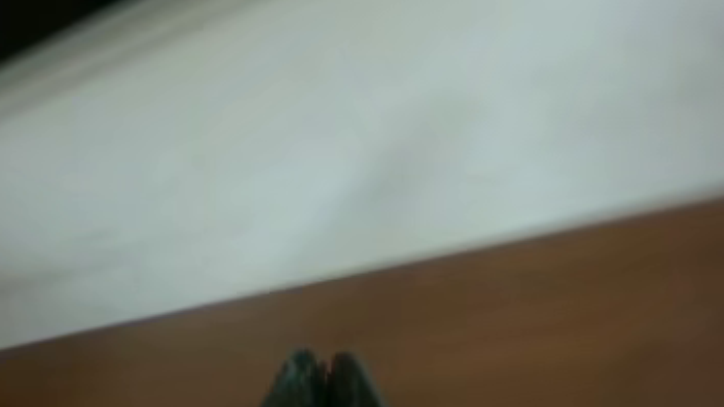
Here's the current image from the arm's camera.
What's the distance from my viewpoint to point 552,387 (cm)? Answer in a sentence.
Seen from the camera, point 552,387 lies at a depth of 60 cm.
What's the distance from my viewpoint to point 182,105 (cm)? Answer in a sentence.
Seen from the camera, point 182,105 lies at a depth of 62 cm.
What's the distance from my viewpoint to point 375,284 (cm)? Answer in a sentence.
Seen from the camera, point 375,284 lies at a depth of 76 cm.
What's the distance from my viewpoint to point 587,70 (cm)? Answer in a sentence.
Seen from the camera, point 587,70 lies at a depth of 56 cm.
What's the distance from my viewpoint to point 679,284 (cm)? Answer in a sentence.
Seen from the camera, point 679,284 lies at a depth of 60 cm.
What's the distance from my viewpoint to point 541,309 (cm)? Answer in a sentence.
Seen from the camera, point 541,309 lies at a depth of 65 cm.
